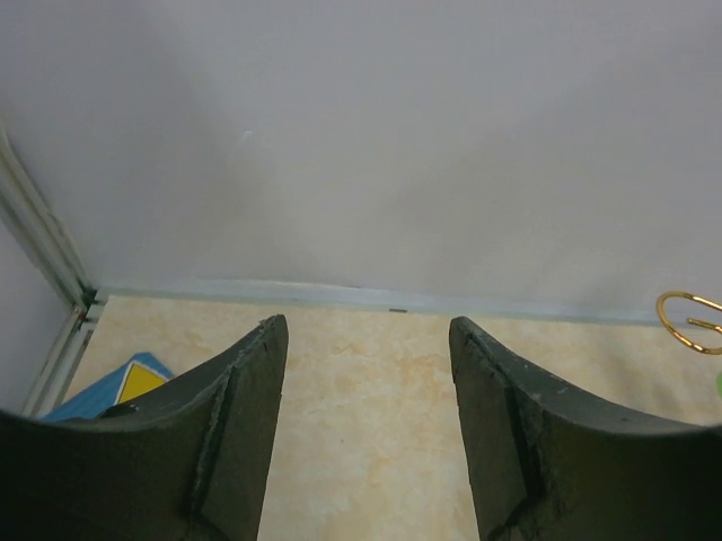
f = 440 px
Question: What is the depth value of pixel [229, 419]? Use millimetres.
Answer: 89 mm

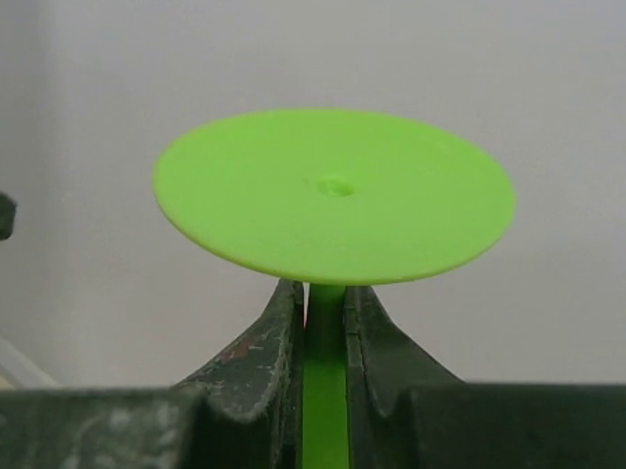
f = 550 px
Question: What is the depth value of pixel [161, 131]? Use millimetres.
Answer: 574 mm

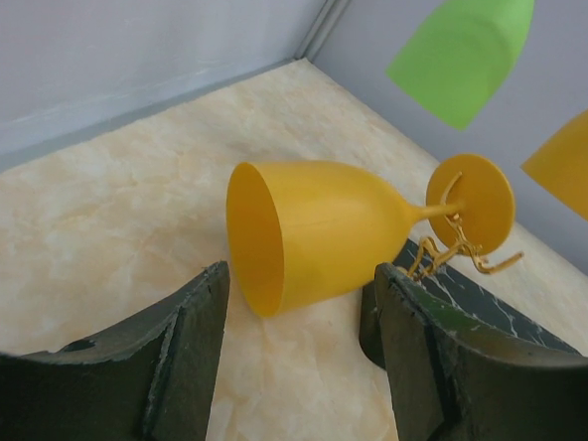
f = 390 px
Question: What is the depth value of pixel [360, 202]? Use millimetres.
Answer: 197 mm

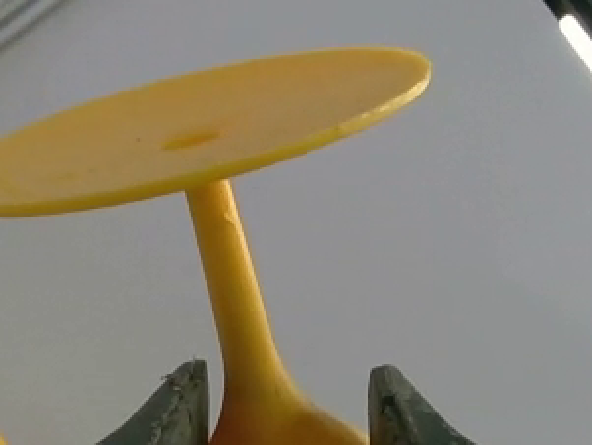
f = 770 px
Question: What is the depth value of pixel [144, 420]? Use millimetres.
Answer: 109 mm

